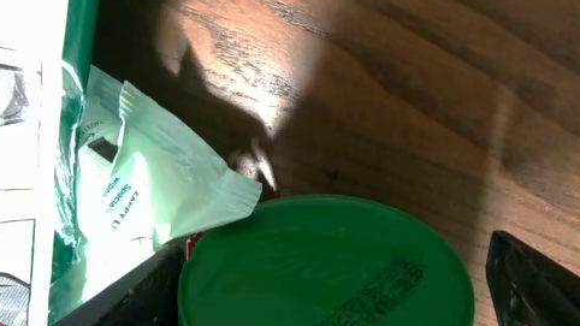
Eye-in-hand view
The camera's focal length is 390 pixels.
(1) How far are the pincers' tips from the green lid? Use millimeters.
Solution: 10
